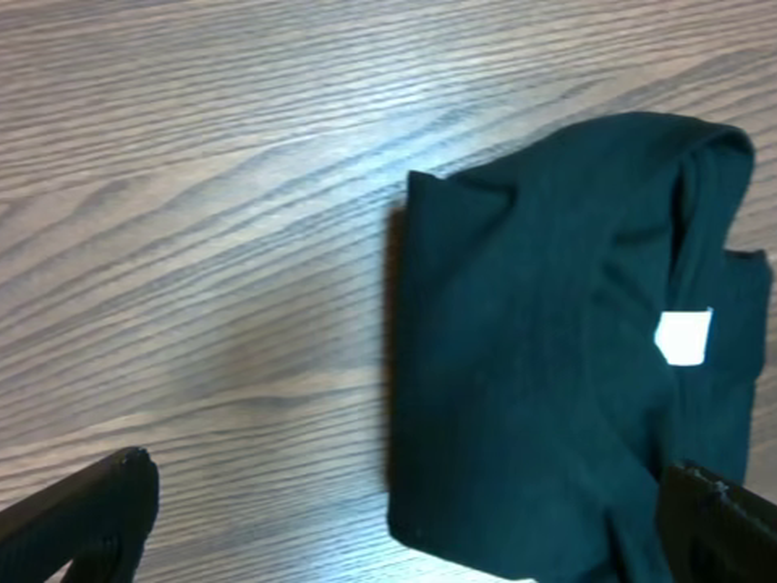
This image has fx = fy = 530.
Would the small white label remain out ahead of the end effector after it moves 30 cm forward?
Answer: no
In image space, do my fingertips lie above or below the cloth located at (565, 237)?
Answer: In the photo, the fingertips are below the cloth located at (565, 237).
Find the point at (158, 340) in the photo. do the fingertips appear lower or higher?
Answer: In the photo, the fingertips appear lower than the point at (158, 340).
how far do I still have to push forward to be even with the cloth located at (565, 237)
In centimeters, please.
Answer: 13.6 cm in the pointing direction.
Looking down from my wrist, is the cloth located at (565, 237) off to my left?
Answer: no
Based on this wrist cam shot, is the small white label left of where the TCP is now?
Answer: no
